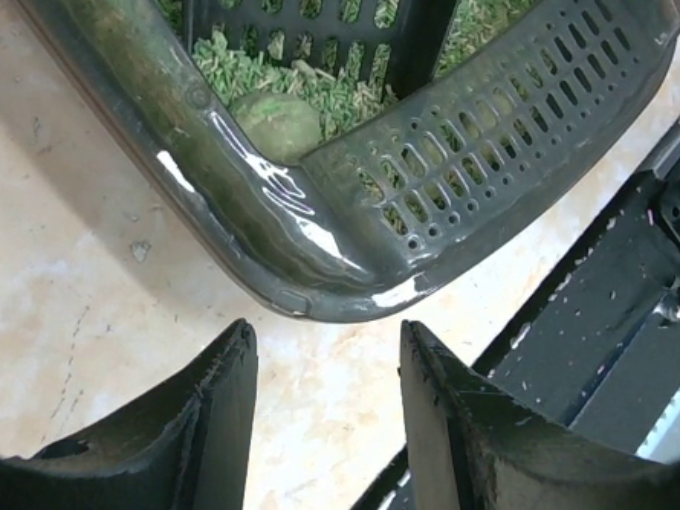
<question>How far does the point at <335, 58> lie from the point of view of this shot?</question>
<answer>The depth is 26.2 centimeters.</answer>
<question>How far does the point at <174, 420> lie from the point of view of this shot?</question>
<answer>The depth is 8.6 centimeters.</answer>
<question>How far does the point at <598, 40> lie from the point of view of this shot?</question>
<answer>The depth is 26.1 centimeters.</answer>
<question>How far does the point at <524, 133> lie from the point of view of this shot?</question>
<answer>The depth is 24.8 centimeters.</answer>
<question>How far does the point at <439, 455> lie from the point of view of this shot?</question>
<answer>The depth is 9.9 centimeters.</answer>
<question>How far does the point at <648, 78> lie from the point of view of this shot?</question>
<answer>The depth is 26.9 centimeters.</answer>
